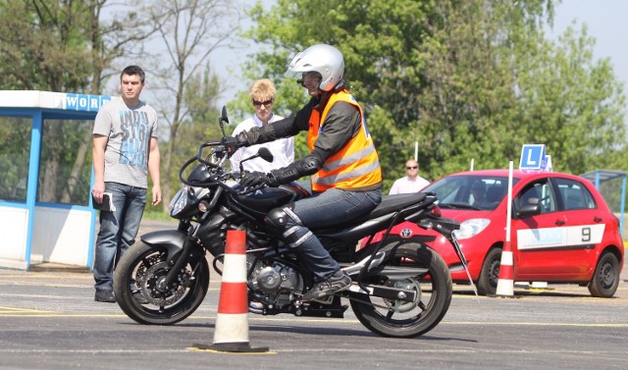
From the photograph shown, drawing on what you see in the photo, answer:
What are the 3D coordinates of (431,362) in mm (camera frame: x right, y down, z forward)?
(677, 1025, 8484)

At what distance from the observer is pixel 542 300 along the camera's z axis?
17469 mm

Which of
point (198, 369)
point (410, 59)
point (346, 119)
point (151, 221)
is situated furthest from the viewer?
point (410, 59)

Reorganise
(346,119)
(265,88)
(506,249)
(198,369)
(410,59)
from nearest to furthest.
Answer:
(198,369) → (346,119) → (265,88) → (506,249) → (410,59)

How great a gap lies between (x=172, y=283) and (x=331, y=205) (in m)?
1.22

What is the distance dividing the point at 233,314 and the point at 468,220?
10.3 metres

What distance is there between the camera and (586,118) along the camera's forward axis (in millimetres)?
57312

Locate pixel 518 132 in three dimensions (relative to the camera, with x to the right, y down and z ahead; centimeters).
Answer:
(777, -197, 5581)

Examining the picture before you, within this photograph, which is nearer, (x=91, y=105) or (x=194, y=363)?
(x=194, y=363)

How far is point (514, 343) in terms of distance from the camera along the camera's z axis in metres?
10.3

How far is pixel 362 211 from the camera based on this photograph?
9867mm

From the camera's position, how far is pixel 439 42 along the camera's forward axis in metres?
59.5

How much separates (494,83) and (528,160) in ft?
118

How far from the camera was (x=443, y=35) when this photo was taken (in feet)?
194

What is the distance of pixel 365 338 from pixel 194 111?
60332mm

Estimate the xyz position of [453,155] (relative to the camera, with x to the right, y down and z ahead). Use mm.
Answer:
(5760, -1213, 60562)

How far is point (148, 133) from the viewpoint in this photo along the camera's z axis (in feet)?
42.2

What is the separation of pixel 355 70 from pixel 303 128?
56167 millimetres

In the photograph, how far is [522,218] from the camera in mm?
18578

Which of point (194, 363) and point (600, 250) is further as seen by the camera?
point (600, 250)

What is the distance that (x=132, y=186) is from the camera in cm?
1262

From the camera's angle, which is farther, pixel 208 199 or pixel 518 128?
pixel 518 128

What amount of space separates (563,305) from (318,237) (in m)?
7.13
